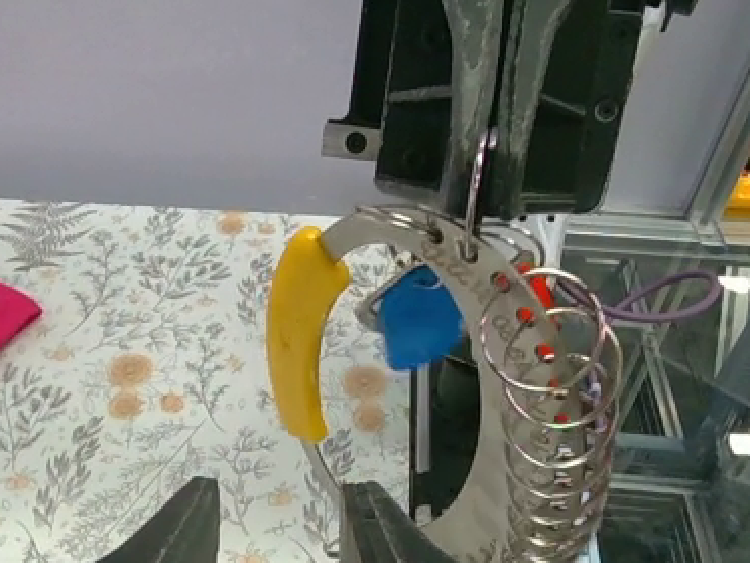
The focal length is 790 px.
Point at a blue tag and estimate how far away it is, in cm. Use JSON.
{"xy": [416, 317], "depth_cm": 15.0}
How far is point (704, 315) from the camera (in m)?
0.730
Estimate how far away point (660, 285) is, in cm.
75.6
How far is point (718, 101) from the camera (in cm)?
74.8
